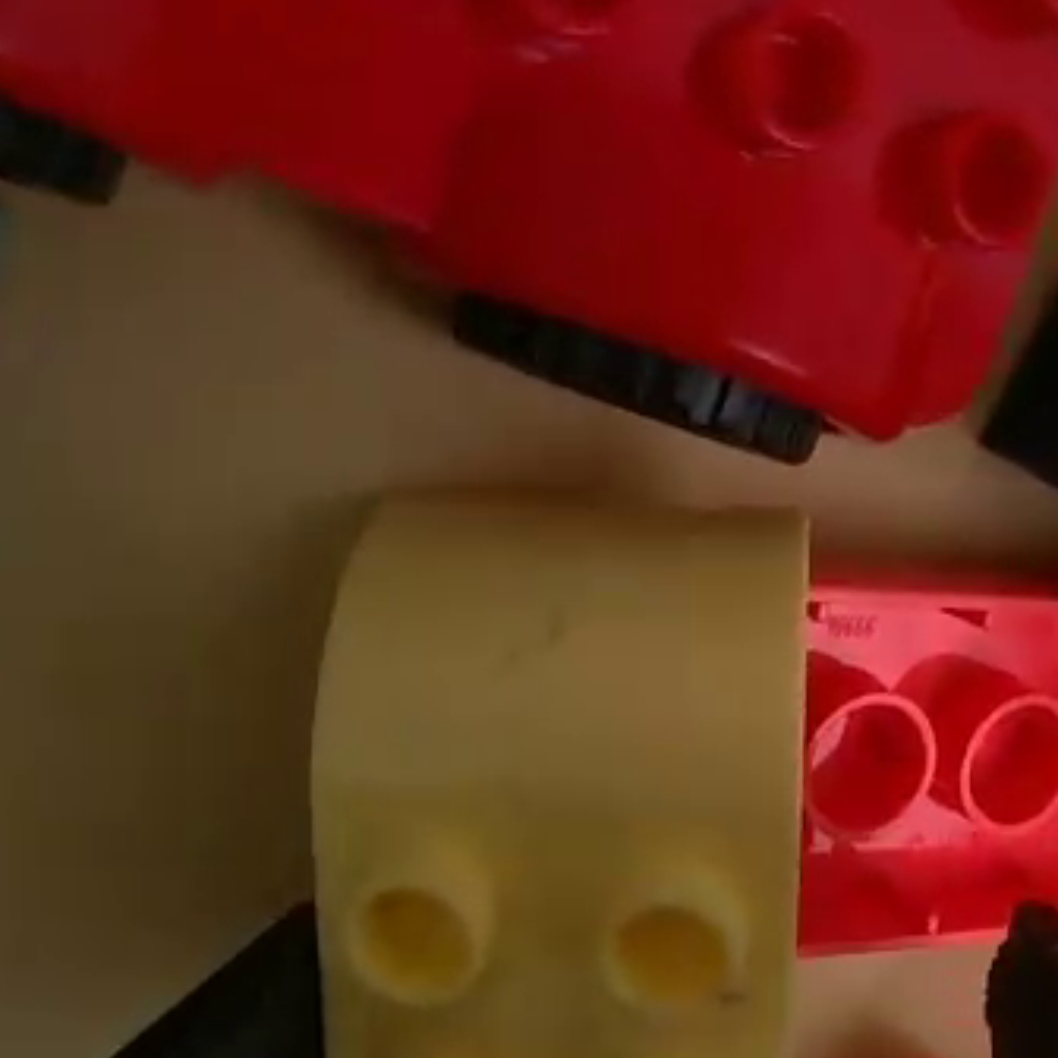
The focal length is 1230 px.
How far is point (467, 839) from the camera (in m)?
0.080
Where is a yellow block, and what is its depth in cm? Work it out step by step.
Position in the image: (558, 754)
Edges: (316, 864), (794, 881)
Size in the image = sqrt((794 - 316)^2 + (881 - 864)^2) = 478 px
Actual size ≈ 3.1 cm
Distance = focal length * actual size / size in the image = 1230 * 3.1 / 478 = 8.0 cm
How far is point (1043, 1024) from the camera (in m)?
0.083
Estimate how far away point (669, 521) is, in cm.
9.2
